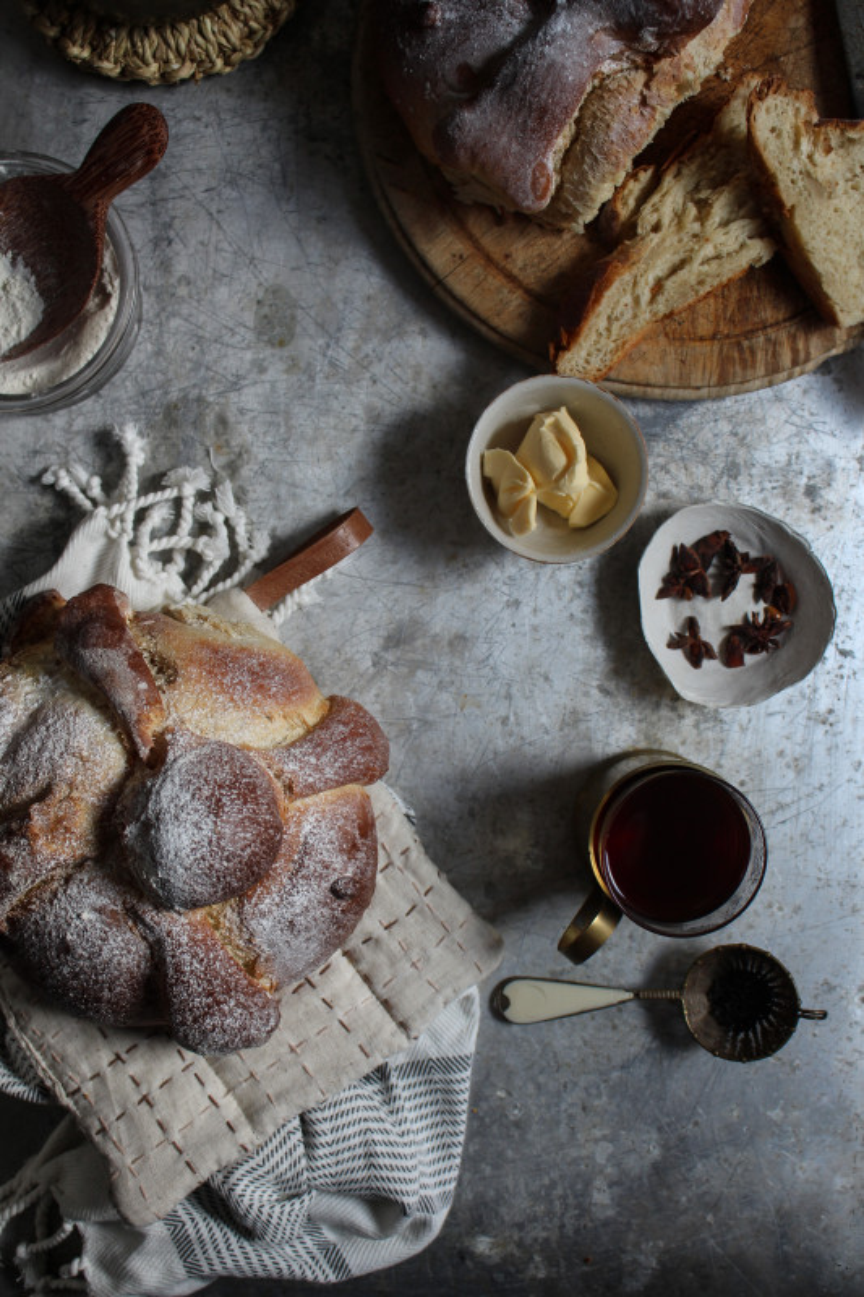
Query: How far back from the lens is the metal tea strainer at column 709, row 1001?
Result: The metal tea strainer at column 709, row 1001 has a depth from the camera of 64.0 centimetres.
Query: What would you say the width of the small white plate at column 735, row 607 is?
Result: To fit around the small white plate at column 735, row 607, the fingers should spread 9.1 centimetres.
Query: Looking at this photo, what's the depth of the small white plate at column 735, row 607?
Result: The z-distance from the camera to the small white plate at column 735, row 607 is 63.6 centimetres.
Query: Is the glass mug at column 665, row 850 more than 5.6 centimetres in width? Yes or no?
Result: Yes
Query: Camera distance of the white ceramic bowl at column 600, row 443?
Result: The range from the camera to the white ceramic bowl at column 600, row 443 is 61.4 centimetres.
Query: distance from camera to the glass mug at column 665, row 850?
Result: In camera coordinates, the glass mug at column 665, row 850 has a depth of 59.7 centimetres.
